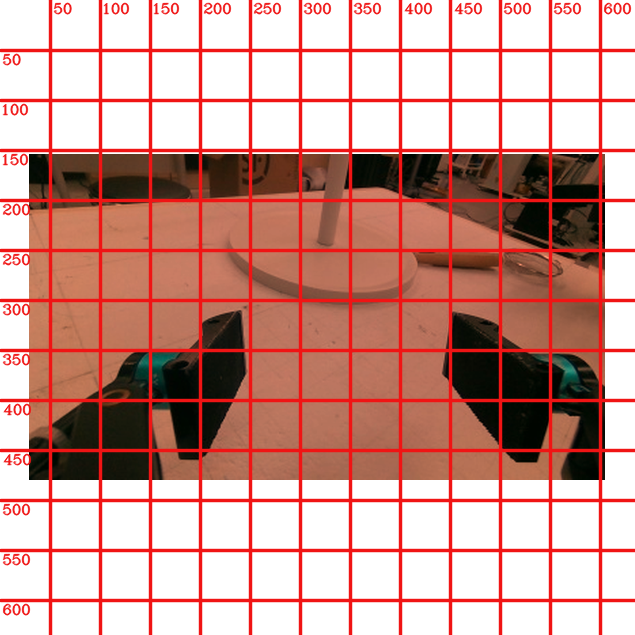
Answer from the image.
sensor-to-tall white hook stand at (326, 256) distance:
31.8 cm
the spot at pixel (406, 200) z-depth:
70.0 cm
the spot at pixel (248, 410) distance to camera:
16.4 cm
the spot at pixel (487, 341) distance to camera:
8.5 cm
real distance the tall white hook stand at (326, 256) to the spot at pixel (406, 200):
48.2 cm
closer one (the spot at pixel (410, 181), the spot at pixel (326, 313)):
The spot at pixel (326, 313)
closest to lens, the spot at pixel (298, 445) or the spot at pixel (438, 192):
The spot at pixel (298, 445)
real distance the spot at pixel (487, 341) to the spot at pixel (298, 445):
10.7 cm
